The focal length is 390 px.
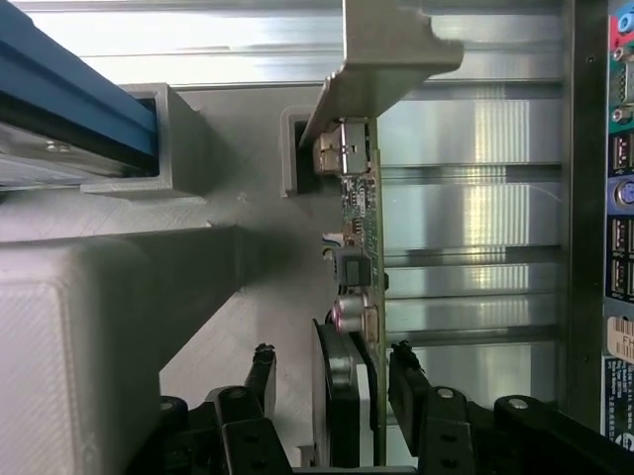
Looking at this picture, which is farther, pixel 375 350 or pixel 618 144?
pixel 618 144

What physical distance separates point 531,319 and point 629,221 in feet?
0.201

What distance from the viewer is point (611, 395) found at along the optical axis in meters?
0.178

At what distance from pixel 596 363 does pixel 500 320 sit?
0.145ft

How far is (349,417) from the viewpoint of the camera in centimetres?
10.8

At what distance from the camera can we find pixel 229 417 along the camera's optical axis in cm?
9.3

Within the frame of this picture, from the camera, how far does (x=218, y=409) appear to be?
0.097m

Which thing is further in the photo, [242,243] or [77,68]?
[242,243]

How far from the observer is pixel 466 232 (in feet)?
0.618

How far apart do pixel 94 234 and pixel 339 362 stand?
133 millimetres

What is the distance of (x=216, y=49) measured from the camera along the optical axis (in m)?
0.180

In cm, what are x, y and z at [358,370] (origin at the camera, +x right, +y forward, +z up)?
(1.2, 10.9, -3.6)

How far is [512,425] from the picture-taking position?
0.303 feet

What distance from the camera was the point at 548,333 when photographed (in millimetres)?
192

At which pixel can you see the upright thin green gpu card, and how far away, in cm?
(366, 212), 10.8 cm

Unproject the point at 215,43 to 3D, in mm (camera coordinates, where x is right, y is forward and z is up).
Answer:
(-47, 180, 93)

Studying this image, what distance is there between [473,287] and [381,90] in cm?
14.2

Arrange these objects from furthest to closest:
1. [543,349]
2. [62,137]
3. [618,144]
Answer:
[543,349], [618,144], [62,137]
